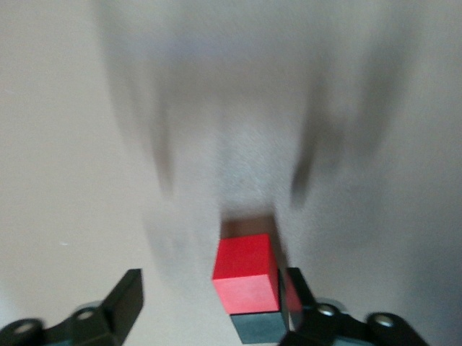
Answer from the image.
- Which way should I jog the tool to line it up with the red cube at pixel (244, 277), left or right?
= right
